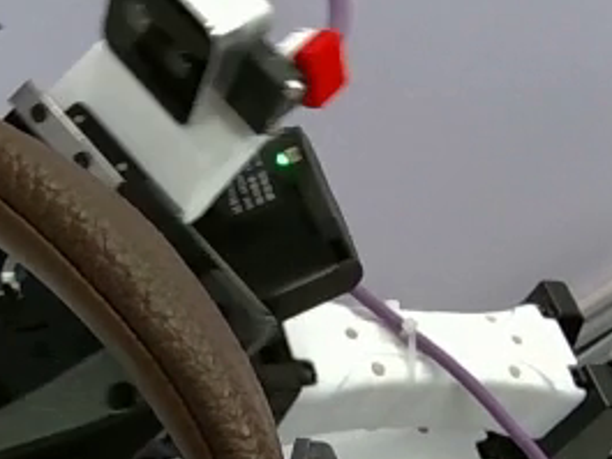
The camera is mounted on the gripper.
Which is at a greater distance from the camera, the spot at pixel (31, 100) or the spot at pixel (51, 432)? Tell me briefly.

It's the spot at pixel (31, 100).

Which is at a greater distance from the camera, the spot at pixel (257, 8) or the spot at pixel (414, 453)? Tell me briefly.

It's the spot at pixel (414, 453).

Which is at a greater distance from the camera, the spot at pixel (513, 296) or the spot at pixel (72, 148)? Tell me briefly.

It's the spot at pixel (513, 296).

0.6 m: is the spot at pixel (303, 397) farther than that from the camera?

No.

